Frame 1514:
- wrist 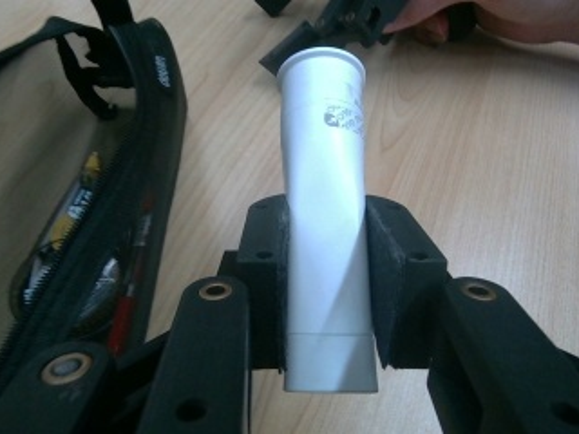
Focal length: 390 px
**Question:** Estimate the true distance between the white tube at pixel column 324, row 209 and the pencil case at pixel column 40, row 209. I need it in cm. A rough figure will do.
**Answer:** Approx. 18 cm.

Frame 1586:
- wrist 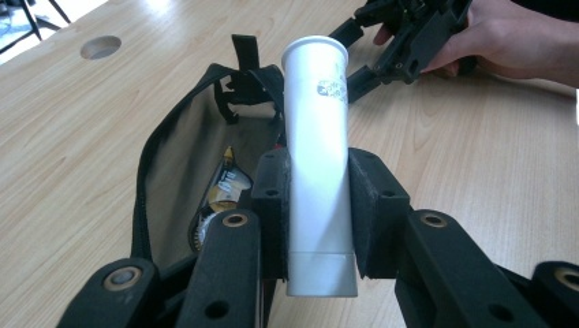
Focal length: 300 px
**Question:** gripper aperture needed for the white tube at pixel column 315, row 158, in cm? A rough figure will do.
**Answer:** Approx. 2 cm.

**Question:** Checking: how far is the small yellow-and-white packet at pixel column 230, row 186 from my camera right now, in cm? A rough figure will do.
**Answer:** Approx. 23 cm.

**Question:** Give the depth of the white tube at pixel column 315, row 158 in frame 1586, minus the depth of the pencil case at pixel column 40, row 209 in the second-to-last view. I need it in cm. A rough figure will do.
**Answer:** -11 cm.

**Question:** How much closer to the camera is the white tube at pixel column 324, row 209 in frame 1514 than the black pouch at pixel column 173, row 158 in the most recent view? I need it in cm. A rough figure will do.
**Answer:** 10 cm.

